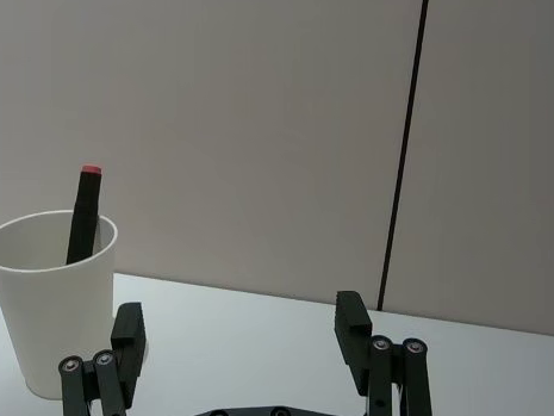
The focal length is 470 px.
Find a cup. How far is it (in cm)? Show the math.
Location: (53, 308)
Endpoints: (5, 320), (112, 282)
Size in pixels = √((112 − 5)² + (320 − 282)²) = 114 px
Real size ≈ 7.4 cm
Distance = focal length × real size / size in pixels = 470 × 7.4 / 114 = 30.5 cm
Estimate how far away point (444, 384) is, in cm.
34.4
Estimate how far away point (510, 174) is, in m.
0.38
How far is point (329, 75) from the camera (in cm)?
38.0
